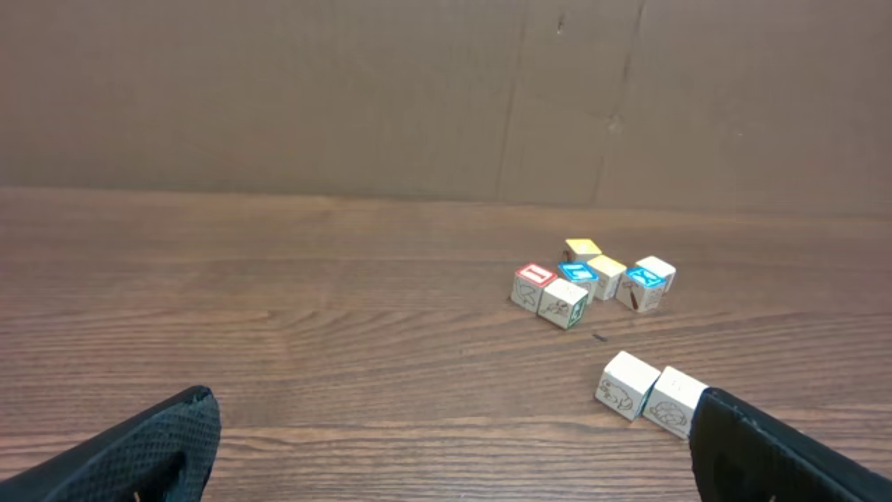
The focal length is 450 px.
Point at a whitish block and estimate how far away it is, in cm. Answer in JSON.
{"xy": [630, 375], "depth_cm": 31.5}
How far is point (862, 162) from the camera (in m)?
0.670
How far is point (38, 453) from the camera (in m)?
0.256
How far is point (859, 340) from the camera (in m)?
0.423
